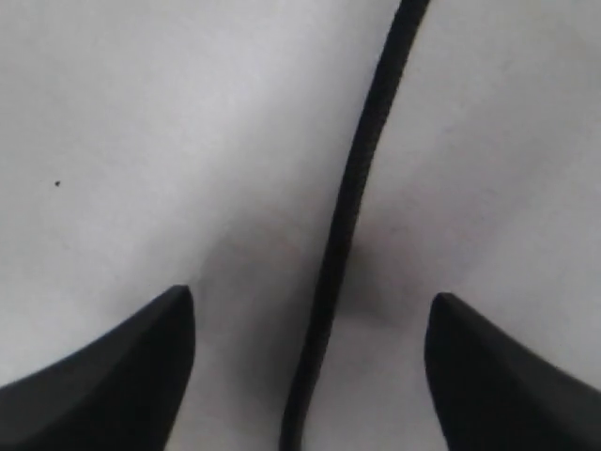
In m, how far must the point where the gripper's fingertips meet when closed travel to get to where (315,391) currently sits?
0.024

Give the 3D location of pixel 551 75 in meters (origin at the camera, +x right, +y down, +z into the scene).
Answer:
(0.065, -0.034, 0.120)

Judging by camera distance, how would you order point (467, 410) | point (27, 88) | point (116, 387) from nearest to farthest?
point (116, 387), point (467, 410), point (27, 88)

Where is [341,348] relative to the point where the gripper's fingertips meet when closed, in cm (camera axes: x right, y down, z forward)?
(1.0, 0.6, 1.1)

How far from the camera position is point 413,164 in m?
0.124

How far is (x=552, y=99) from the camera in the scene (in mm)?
121

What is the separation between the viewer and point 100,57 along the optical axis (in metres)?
0.121

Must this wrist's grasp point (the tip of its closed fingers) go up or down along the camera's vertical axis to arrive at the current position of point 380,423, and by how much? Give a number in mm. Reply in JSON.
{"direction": "down", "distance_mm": 28}

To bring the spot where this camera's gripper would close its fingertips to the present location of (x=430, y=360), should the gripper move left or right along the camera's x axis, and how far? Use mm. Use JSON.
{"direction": "right", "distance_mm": 32}

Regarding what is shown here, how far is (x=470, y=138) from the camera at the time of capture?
0.122m

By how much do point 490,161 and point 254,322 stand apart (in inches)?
3.07

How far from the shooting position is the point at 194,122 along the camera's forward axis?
123 mm

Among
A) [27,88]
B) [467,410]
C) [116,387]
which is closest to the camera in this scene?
[116,387]

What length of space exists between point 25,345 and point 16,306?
0.011 m

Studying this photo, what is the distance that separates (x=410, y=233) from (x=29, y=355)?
11.3 centimetres

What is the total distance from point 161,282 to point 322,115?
6.4 cm

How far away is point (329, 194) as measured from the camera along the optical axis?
125 millimetres

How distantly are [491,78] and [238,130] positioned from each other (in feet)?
0.220

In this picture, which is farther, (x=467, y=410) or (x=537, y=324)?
(x=537, y=324)

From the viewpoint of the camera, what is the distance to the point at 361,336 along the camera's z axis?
0.131m

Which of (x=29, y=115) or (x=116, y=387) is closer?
(x=116, y=387)

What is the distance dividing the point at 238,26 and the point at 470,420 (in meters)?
0.107

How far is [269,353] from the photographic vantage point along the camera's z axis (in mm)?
132

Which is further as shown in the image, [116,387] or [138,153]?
[138,153]

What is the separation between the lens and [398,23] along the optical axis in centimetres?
11.9

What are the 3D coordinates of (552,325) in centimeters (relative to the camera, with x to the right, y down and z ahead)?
(7.0, 3.3, 12.9)

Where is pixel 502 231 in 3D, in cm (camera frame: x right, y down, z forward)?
(5.5, 0.6, 12.6)
